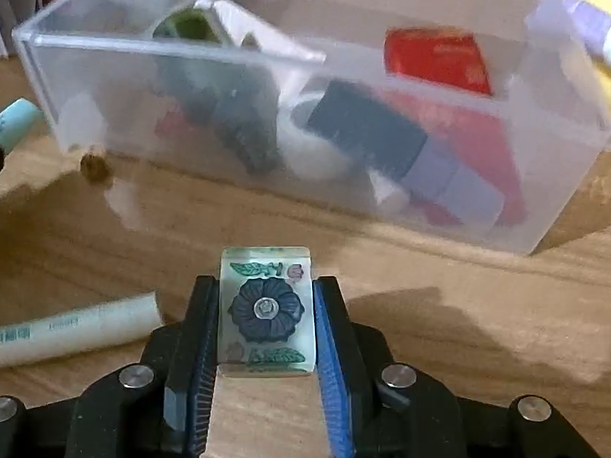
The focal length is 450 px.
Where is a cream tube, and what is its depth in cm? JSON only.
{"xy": [129, 320], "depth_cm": 15.1}
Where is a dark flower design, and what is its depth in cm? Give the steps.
Location: (267, 310)
Edge pixels: (228, 309), (303, 309)
Size in pixels = 303 - 228 = 75 px
Real size ~ 2.0 cm
Depth = focal length * real size / size in pixels = 450 * 2.0 / 75 = 12.0 cm
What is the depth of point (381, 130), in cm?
15.5
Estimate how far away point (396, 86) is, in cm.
13.9
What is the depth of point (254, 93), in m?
0.165
